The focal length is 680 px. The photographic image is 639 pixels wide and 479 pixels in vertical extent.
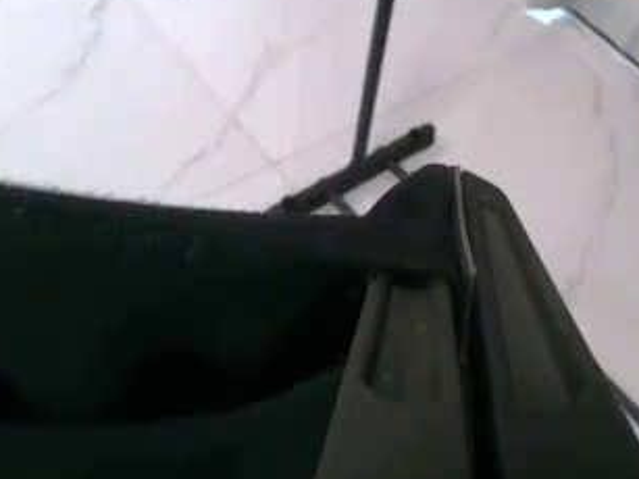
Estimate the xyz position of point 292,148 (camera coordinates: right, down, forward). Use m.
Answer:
(-0.050, -0.179, 1.338)

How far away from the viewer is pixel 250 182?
1.28 meters

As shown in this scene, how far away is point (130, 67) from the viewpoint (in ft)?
4.64

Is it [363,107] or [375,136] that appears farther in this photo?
[375,136]

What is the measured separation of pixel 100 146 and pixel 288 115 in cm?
36.2

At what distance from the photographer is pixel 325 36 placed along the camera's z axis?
1519mm

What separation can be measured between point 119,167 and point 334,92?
1.511 feet

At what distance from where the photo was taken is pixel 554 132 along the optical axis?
141.6 cm

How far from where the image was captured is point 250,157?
1319 mm

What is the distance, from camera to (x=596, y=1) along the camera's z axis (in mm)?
1571

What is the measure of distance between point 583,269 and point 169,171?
0.80m

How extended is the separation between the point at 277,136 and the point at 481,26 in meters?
0.61

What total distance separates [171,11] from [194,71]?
0.20 m

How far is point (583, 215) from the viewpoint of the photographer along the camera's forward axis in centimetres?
130.2

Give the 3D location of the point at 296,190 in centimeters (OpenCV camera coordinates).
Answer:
(-3.9, -9.3, 128.1)

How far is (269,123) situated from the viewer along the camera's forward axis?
136.6cm

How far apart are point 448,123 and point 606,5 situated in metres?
0.56

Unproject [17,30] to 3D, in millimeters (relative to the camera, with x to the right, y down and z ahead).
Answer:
(-619, -434, 1440)

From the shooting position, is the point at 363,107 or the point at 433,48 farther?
the point at 433,48

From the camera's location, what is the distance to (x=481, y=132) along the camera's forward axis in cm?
140.0
